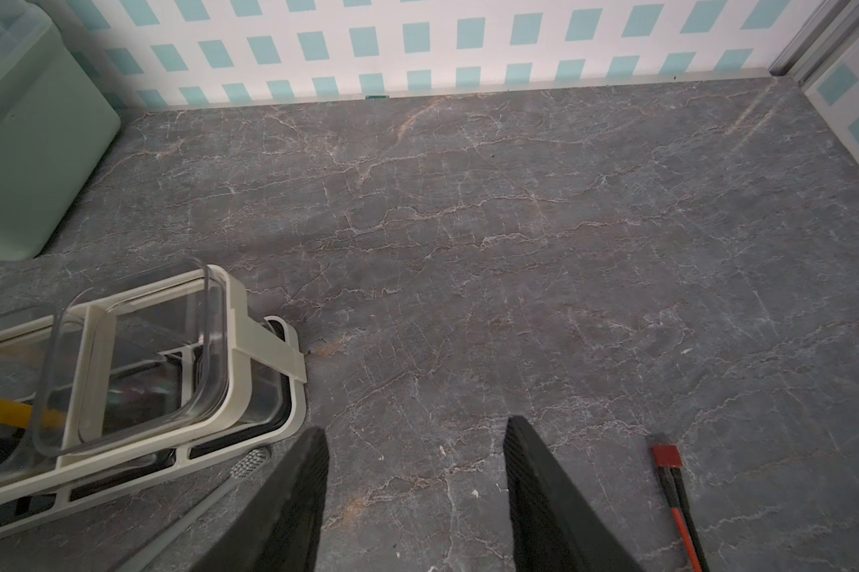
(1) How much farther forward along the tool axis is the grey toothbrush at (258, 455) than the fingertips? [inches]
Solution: 3.5 in.
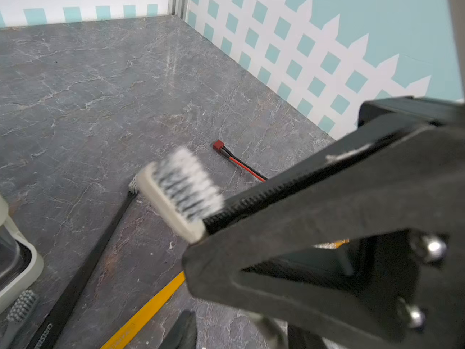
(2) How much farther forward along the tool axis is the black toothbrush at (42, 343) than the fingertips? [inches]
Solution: 1.7 in.
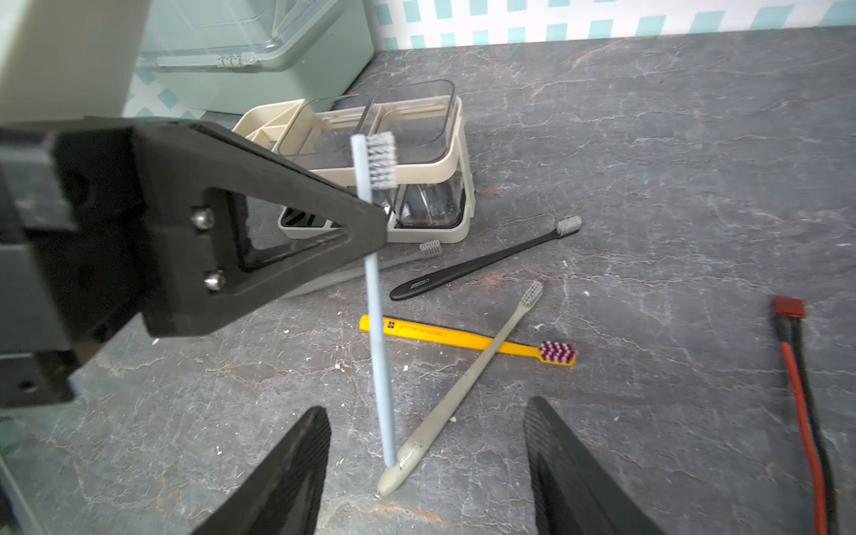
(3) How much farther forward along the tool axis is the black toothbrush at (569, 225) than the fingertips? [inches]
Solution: 7.5 in.
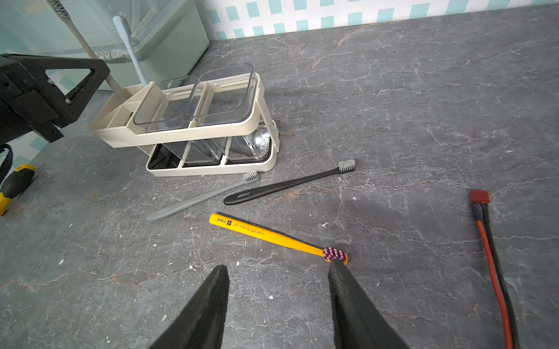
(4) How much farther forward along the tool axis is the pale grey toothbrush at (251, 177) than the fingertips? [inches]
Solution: 7.3 in.
